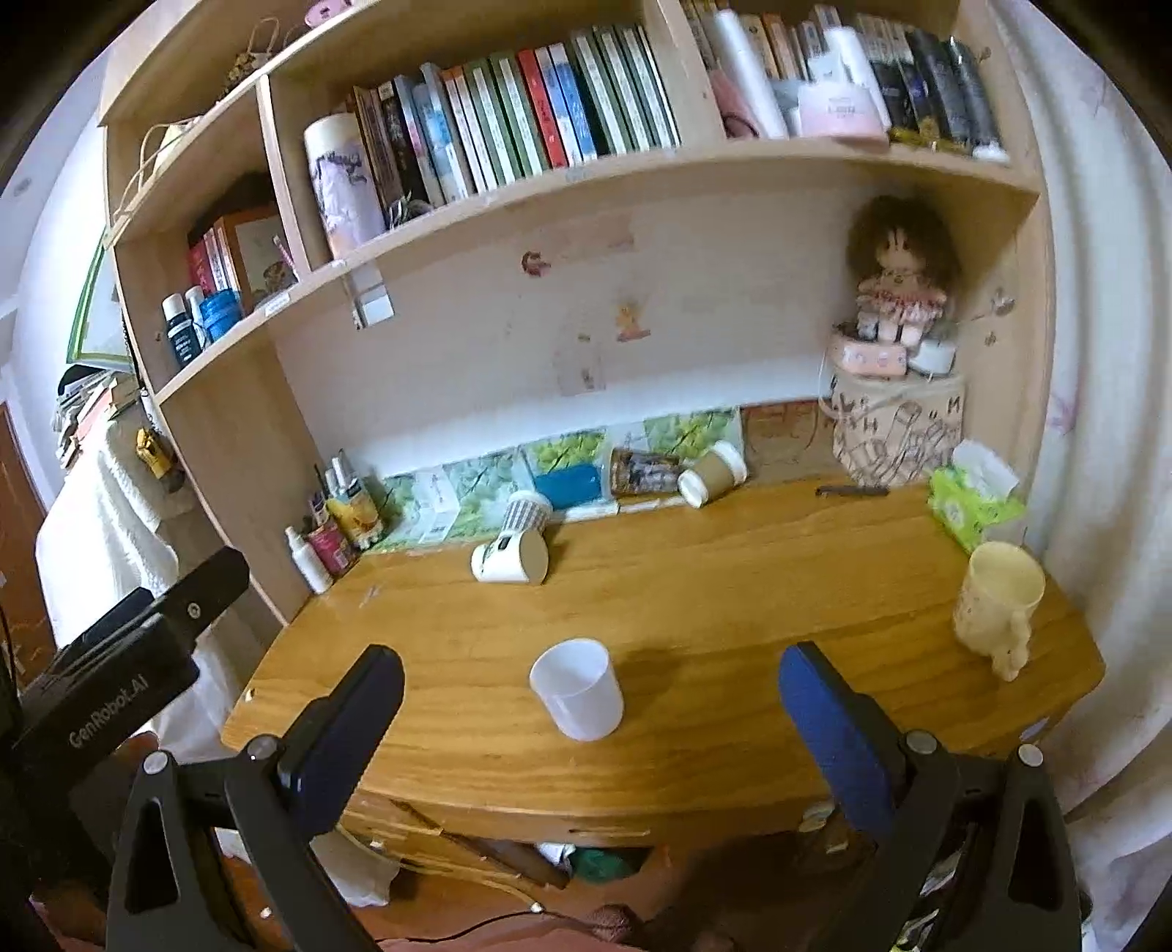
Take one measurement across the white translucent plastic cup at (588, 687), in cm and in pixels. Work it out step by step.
Actual size ≈ 6.2 cm
Endpoints: (543, 702), (616, 679)
Size in the image = sqrt((616 - 543)^2 + (702 - 679)^2) = 77 px
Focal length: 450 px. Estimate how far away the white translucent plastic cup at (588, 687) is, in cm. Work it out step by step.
Distance = focal length * actual size / size in the image = 450 * 6.2 / 77 = 36.2 cm
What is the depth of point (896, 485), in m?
0.561
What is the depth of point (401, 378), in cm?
69.4
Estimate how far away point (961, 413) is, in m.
0.481
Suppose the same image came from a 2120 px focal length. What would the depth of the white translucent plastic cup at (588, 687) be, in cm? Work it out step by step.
Distance = focal length * actual size / size in the image = 2120 * 6.2 / 77 = 170.7 cm
